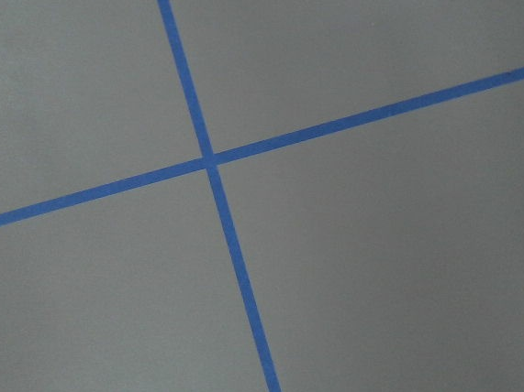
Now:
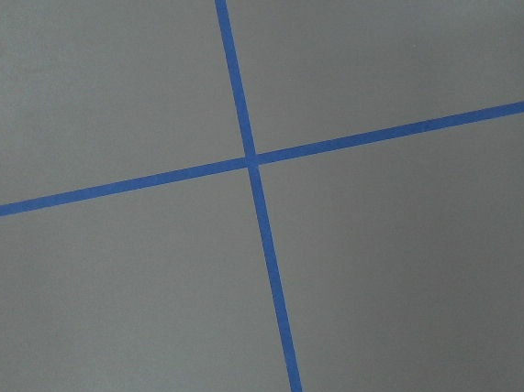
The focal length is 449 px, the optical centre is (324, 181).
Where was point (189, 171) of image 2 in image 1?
[144, 178]
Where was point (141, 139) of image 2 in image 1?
[90, 148]
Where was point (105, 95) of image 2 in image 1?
[48, 103]
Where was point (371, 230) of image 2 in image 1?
[342, 225]
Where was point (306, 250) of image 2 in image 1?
[274, 252]
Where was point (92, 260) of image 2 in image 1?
[49, 280]
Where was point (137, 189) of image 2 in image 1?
[90, 201]
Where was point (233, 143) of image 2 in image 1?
[188, 144]
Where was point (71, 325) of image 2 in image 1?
[33, 350]
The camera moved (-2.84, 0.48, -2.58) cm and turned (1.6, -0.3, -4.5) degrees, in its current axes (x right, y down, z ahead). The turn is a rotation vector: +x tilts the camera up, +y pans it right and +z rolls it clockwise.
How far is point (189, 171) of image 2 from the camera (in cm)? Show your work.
In image 1: (144, 178)
Lens distortion: small
Without the rotation = (144, 178) rotated by (-1.6, 0.3, 4.5) degrees = (147, 177)
Shift in x = 147 − 189 = -42 px
Pixels from centre = 147 − 324 = -177 px
Depth = (focal length × move right − pixels from centre × move ahead) ÷ shift = (449 × (-2.84) − (-177) × (-2.58)) ÷ (-42) = (-1275.16 − 456.66) ÷ (-42) = -1731.82 ÷ (-42) = 41.2 cm
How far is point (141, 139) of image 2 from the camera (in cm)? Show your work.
In image 1: (90, 148)
Lens distortion: small
Without the rotation = (90, 148) rotated by (-1.6, 0.3, 4.5) degrees = (96, 143)
Shift in x = 96 − 141 = -45 px
Pixels from centre = 96 − 324 = -228 px
Depth = (focal length × move right − pixels from centre × move ahead) ÷ shift = (449 × (-2.84) − (-228) × (-2.58)) ÷ (-45) = (-1275.16 − 588.24) ÷ (-45) = -1863.4 ÷ (-45) = 41.4 cm
